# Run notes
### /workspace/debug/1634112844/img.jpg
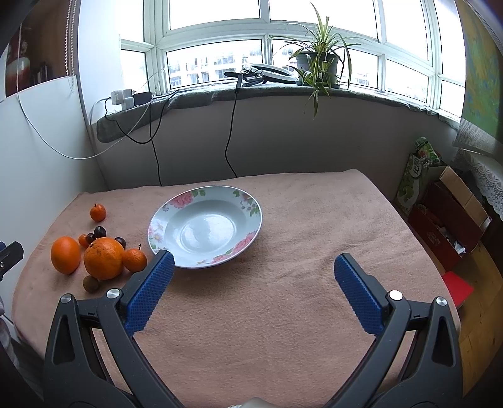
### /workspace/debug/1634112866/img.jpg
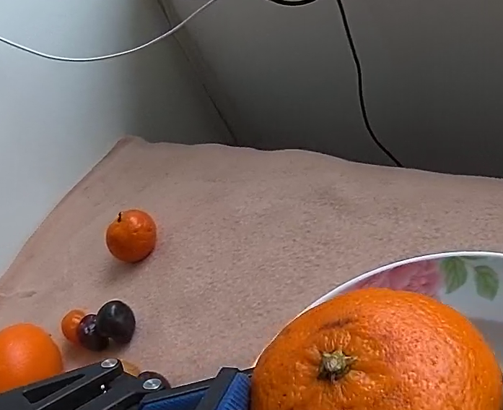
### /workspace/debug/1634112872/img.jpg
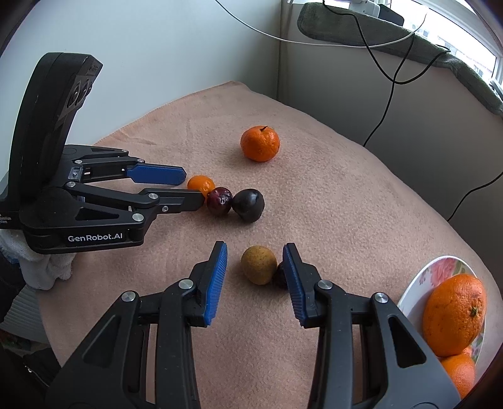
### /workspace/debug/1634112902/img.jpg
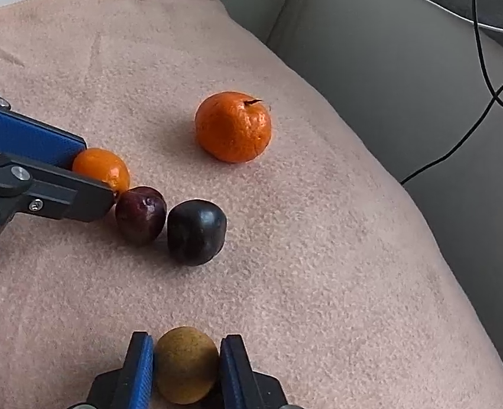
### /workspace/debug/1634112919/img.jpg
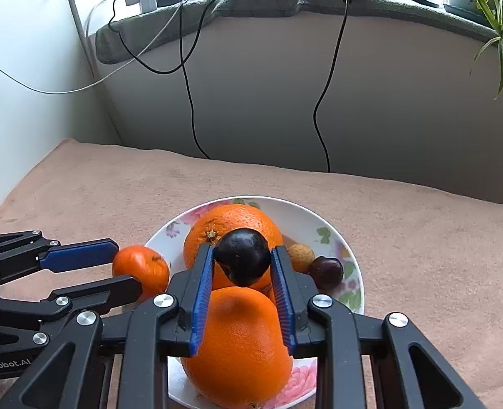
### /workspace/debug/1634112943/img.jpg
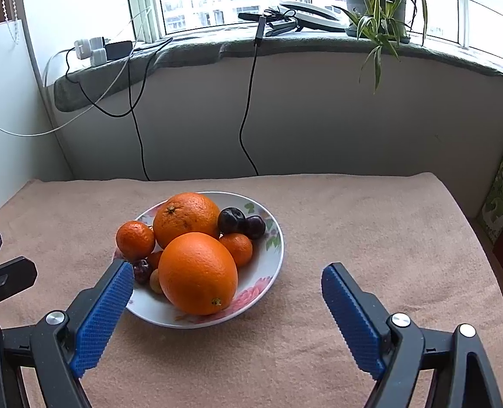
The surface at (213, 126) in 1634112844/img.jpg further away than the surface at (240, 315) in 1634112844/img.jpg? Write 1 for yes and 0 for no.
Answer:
1
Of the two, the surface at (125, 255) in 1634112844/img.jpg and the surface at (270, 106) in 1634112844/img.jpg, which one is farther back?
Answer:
surface at (270, 106) in 1634112844/img.jpg
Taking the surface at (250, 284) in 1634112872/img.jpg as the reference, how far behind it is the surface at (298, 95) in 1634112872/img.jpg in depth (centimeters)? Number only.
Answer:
27.1
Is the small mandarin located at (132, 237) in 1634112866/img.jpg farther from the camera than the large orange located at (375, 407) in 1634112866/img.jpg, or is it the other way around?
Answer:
small mandarin
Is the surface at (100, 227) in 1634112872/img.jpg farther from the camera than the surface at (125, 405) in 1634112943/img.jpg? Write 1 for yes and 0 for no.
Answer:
0
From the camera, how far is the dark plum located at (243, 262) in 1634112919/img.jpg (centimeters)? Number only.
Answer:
11.0
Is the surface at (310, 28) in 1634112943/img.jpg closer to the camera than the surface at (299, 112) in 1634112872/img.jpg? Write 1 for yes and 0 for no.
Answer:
0
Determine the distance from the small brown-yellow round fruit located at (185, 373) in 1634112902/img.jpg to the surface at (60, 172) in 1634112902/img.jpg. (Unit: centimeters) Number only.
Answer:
8.2
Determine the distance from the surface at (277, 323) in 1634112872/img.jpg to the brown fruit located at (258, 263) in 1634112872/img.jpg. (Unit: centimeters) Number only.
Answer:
4.6
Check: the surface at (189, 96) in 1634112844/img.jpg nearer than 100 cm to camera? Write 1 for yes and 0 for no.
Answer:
1
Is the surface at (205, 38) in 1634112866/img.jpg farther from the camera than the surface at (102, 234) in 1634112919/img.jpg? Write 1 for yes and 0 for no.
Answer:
1
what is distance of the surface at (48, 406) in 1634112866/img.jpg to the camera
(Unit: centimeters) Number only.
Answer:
13.1
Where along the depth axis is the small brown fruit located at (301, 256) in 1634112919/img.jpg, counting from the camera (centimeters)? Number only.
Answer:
18.1
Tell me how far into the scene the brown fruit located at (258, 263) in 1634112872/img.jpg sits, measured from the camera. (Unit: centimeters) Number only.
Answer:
12.3
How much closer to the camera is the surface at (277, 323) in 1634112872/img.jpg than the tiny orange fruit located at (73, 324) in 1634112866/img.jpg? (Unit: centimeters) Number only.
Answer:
18.3
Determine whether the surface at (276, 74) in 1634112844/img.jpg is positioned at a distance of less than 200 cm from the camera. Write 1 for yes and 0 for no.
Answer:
1
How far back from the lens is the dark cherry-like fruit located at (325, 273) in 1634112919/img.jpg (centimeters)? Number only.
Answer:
16.4
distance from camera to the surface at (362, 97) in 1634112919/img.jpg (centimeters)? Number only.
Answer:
32.7
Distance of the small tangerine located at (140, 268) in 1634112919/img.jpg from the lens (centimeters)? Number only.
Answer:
14.0
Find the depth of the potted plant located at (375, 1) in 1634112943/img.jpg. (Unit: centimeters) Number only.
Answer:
26.7
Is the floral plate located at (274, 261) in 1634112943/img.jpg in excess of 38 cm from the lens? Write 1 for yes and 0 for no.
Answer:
0
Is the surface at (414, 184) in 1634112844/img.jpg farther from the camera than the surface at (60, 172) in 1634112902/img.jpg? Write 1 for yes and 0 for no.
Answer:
1
